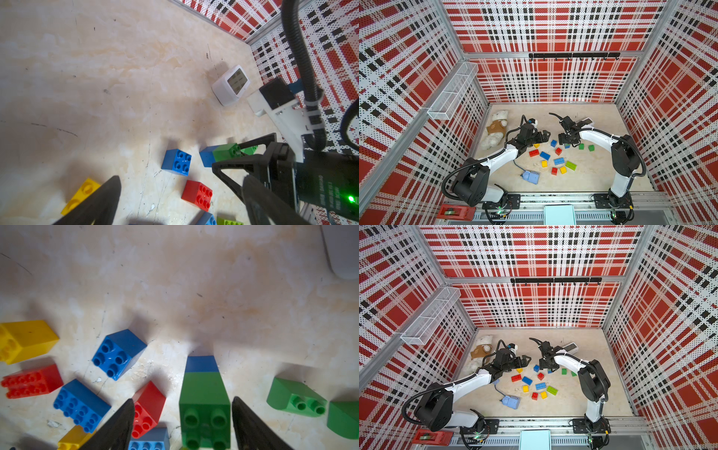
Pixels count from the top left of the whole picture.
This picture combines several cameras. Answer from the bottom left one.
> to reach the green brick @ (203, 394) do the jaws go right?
Yes.
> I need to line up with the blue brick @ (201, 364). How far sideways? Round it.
About 2 centimetres right, I think.
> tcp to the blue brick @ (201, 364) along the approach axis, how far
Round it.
The blue brick @ (201, 364) is 4 centimetres ahead.
